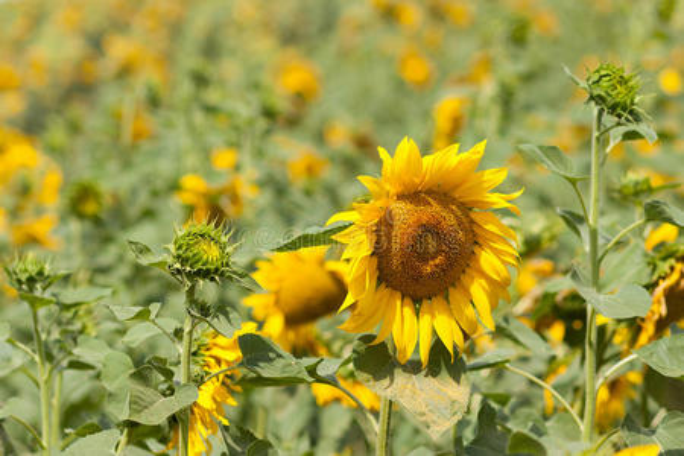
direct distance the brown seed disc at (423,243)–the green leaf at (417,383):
4.7 in
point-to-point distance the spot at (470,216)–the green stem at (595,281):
5.8 in
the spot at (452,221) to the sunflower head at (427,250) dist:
1.5 in
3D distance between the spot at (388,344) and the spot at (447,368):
2.2 in
